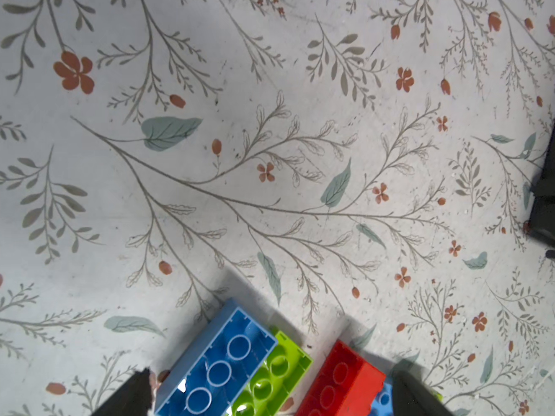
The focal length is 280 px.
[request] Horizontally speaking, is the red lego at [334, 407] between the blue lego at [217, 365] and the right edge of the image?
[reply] yes
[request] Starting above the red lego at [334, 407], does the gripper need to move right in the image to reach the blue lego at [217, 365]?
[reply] no
